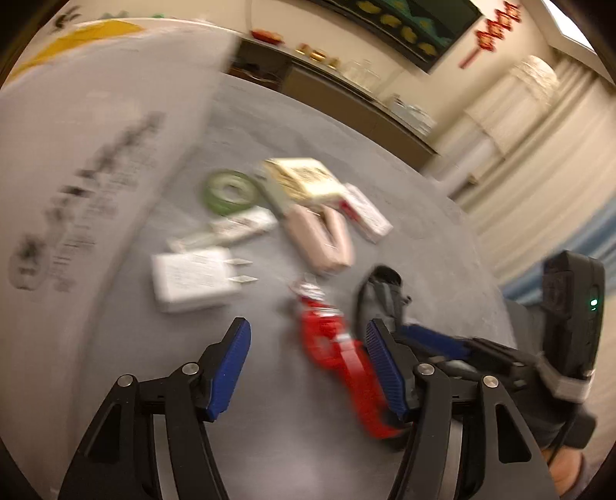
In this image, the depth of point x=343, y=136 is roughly 0.392 m.
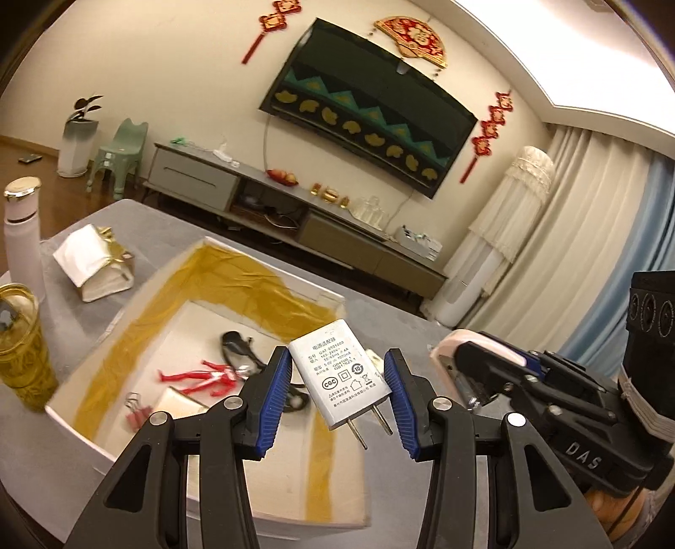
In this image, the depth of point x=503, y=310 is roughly 1.824 m.
